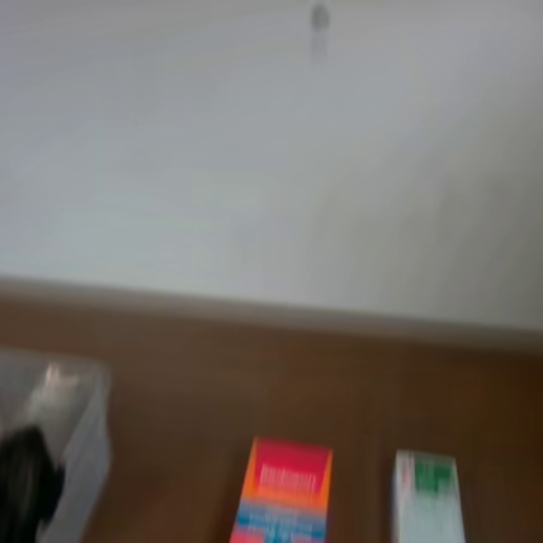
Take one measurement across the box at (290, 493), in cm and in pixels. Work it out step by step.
Actual size ≈ 6.5 cm
Edges: (243, 490), (327, 497)
Size in pixels = √((327 − 243)² + (497 − 490)²) = 84 px
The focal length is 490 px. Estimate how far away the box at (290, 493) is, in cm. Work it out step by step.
Distance = focal length × actual size / size in pixels = 490 × 6.5 / 84 = 37.9 cm
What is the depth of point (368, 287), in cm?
61.4
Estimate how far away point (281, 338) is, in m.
0.588
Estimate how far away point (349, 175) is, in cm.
53.3
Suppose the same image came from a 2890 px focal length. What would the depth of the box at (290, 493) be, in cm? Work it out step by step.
Distance = focal length × actual size / size in pixels = 2890 × 6.5 / 84 = 223.6 cm
